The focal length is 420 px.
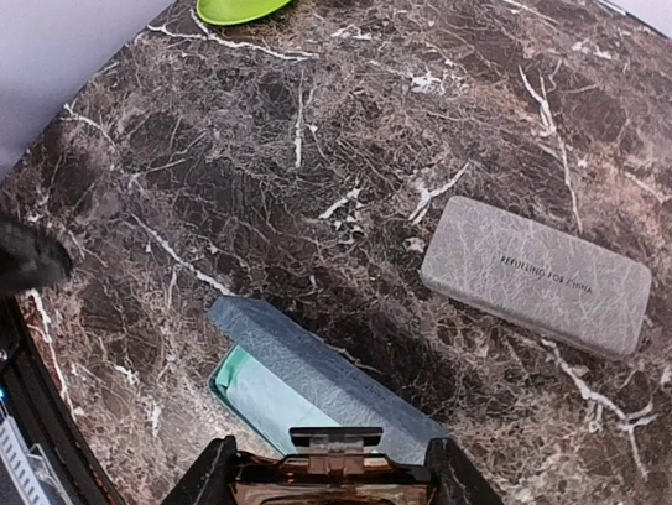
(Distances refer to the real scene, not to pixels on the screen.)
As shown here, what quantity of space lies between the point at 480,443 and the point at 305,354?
0.466 feet

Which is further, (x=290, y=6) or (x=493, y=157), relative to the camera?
(x=290, y=6)

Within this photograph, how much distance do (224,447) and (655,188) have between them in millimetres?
371

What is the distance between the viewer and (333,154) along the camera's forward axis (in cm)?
35.9

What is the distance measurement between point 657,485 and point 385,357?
23.7cm

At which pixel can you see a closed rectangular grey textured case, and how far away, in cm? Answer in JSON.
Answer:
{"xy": [537, 275], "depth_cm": 25.7}

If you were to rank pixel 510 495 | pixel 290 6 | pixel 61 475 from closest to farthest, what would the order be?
pixel 510 495, pixel 61 475, pixel 290 6

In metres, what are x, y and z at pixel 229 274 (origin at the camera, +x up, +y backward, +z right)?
(-0.018, -0.343, -0.088)

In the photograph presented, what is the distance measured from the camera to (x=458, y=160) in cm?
33.3

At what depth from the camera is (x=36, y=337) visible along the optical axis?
14.48 inches

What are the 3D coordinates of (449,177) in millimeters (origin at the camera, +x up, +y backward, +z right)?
(60, -330, 92)

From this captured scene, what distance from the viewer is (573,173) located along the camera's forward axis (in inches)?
12.11

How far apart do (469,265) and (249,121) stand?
25.0 centimetres

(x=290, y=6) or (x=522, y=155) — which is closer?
(x=522, y=155)

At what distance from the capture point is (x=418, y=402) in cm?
28.0

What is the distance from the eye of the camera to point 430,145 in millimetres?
343

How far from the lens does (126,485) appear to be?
29.8 cm

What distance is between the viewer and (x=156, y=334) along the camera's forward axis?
33.9cm
